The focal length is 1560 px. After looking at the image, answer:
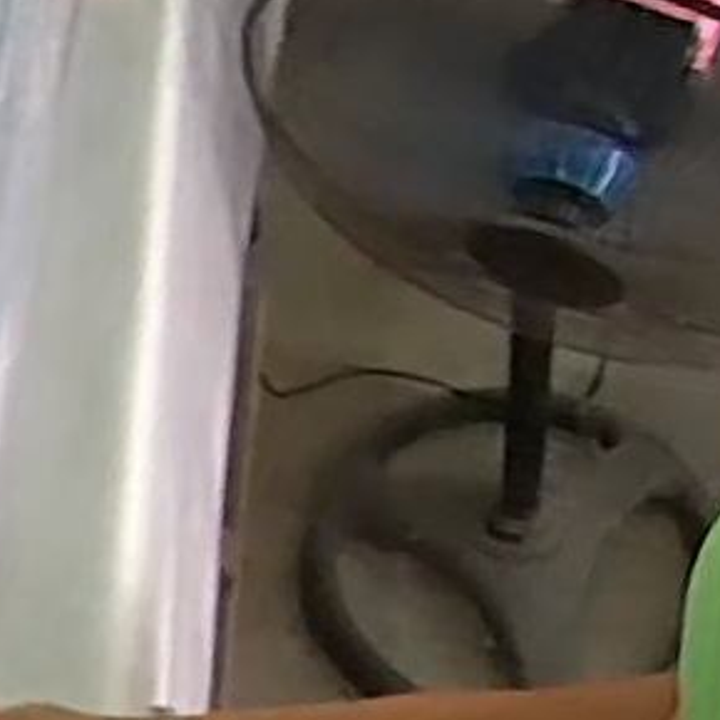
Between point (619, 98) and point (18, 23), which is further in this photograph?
point (619, 98)

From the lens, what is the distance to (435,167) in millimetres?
978

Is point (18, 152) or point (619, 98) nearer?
point (18, 152)

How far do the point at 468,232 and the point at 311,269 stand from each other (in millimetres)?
730

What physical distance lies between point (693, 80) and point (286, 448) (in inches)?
39.31

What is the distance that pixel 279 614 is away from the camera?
1.581 m

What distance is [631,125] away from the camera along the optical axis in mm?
944

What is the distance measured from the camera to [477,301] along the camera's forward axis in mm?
1048

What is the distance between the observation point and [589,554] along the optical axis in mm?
1582

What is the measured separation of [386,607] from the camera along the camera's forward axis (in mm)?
1598

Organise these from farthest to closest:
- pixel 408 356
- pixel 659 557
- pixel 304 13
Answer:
pixel 408 356
pixel 659 557
pixel 304 13

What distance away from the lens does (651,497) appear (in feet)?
5.467

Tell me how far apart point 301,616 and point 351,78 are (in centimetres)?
80.4

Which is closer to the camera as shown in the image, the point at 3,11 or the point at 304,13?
the point at 3,11

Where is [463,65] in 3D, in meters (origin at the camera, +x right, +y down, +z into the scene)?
(0.058, -0.167, 0.891)

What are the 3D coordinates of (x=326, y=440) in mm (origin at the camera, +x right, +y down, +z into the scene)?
(-39, 93, 1807)

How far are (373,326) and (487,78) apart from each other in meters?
0.818

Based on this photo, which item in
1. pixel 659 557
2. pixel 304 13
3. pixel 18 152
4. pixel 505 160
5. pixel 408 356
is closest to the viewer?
pixel 18 152

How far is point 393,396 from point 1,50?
1.125 meters

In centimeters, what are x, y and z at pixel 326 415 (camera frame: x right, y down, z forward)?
(-3.9, 6.4, 179.9)

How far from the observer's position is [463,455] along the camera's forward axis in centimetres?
169.1

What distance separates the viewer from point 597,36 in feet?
2.870

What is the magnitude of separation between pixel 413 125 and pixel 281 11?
0.111 meters
